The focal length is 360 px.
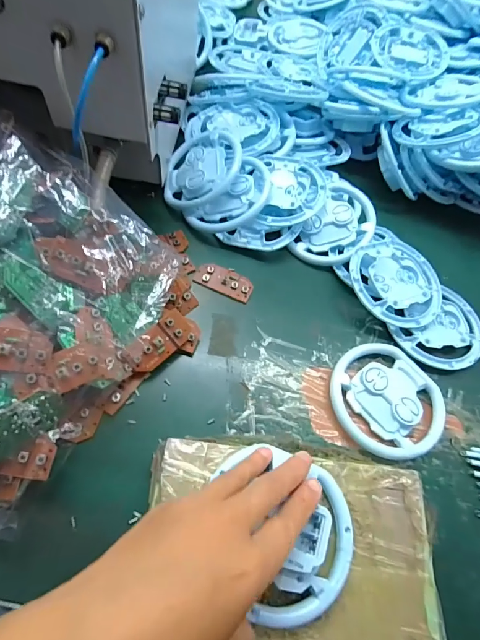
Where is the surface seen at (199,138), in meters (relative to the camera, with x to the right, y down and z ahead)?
(-0.049, -0.220, 0.430)

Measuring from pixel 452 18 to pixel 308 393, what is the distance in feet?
1.91

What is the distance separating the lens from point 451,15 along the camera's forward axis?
505mm

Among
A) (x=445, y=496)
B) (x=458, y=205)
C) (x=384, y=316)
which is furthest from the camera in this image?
(x=458, y=205)

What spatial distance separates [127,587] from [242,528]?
6.0 centimetres

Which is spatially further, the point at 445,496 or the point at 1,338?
the point at 445,496

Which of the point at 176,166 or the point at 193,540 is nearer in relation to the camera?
the point at 193,540

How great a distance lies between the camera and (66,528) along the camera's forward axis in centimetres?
24.8

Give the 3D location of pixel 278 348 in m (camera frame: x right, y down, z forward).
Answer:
(0.037, 0.027, 0.344)

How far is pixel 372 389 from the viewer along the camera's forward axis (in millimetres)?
325

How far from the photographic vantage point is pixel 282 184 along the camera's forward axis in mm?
410

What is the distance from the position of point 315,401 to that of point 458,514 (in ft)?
0.48

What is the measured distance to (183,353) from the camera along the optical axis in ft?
1.07

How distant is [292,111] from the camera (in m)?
0.49

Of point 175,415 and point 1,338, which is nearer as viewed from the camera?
point 1,338

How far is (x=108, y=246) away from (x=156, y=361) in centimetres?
10.2

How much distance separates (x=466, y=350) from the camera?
0.36 m

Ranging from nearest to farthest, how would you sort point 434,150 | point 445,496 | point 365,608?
1. point 365,608
2. point 445,496
3. point 434,150

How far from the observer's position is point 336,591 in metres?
0.22

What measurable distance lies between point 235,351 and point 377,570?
19.6 cm

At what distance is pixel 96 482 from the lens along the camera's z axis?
264 millimetres

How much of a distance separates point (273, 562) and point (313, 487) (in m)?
0.07

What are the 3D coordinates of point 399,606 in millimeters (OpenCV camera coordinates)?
(108, 193, 240)
